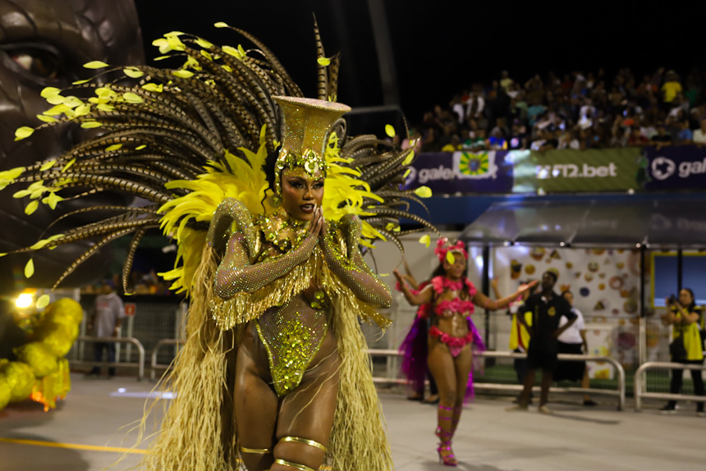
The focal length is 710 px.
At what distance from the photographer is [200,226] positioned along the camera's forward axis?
311 centimetres

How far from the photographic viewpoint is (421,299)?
607cm

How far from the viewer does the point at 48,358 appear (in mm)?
6973

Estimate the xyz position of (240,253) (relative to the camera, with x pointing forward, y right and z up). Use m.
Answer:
(2.72, -0.43, -0.07)

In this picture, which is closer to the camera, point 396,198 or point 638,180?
point 396,198

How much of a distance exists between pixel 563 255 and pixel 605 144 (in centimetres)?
231

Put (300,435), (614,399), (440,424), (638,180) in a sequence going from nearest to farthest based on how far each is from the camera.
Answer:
1. (300,435)
2. (440,424)
3. (614,399)
4. (638,180)

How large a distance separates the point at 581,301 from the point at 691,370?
4.20 meters

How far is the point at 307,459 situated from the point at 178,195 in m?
1.29

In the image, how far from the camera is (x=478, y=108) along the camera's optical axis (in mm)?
16125

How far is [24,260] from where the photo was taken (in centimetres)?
311

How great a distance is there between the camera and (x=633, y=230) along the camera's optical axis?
462 inches

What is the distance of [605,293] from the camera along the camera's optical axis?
43.0 feet

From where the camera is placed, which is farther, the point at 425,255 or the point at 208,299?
the point at 425,255

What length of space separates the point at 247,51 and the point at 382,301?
4.87ft

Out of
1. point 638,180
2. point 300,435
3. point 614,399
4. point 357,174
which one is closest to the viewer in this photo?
point 300,435

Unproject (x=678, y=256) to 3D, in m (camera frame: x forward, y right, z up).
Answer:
(11.77, 5.41, -0.35)

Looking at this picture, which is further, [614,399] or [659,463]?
[614,399]

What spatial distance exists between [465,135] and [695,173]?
4.87 m

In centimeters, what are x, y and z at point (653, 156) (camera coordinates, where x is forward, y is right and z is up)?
(1271, 541, 142)

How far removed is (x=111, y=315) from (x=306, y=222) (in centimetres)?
949

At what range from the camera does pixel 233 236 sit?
9.09ft

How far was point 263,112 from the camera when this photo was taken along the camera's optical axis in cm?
314
